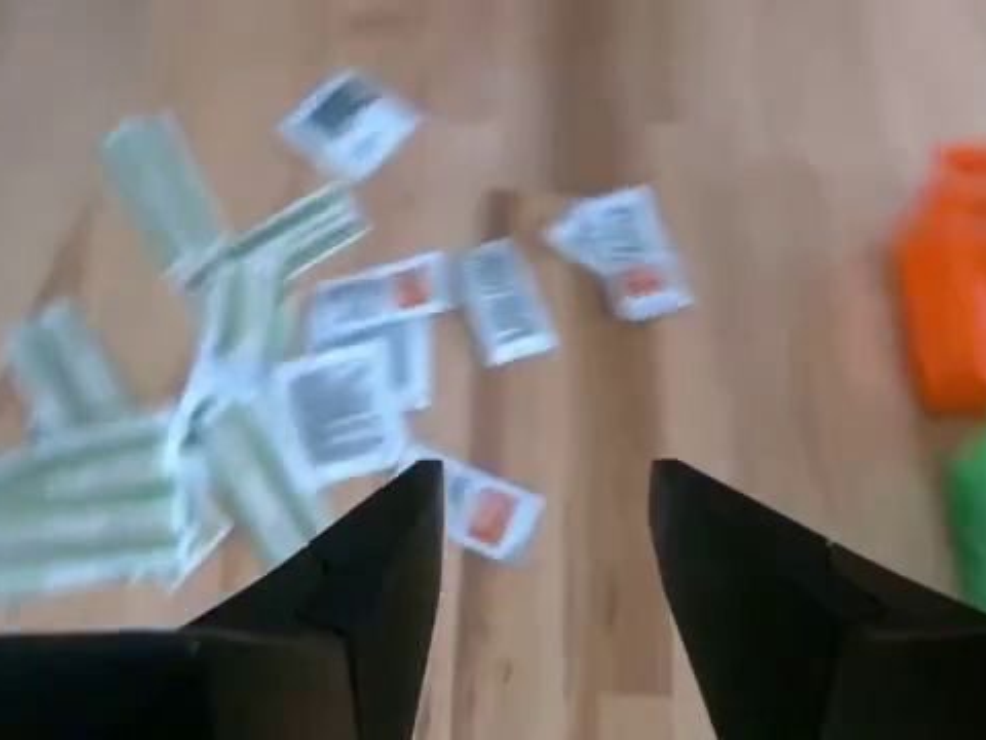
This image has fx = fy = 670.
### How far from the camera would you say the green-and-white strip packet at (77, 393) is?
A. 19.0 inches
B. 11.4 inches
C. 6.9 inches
B

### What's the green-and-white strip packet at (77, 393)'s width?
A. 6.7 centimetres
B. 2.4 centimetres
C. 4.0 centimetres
C

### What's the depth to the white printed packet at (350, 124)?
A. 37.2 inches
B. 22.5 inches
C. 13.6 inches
C

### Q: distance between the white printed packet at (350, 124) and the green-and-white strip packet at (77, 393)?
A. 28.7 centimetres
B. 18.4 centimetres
B

